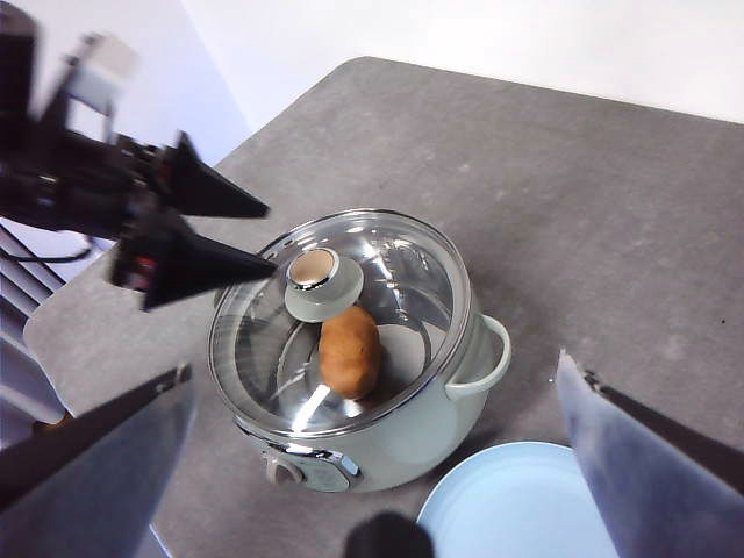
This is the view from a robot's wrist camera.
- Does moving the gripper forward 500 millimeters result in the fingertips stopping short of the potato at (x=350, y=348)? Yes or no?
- No
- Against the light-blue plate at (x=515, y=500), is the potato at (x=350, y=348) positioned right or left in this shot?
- Left
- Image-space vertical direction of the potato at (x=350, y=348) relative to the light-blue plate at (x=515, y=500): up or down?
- Up
